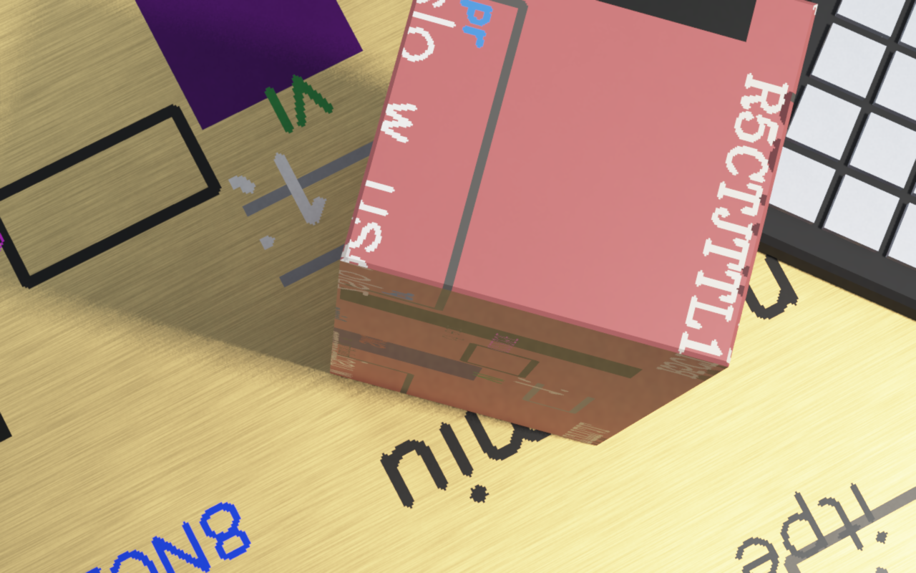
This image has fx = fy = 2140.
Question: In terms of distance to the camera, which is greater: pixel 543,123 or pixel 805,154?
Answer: pixel 805,154

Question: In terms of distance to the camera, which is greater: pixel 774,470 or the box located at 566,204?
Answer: pixel 774,470

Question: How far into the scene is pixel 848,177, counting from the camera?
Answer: about 22.9 inches

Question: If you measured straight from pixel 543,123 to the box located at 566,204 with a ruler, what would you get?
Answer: about 0.6 inches

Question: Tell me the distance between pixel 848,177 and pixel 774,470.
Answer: about 3.2 inches

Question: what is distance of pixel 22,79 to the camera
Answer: about 23.2 inches

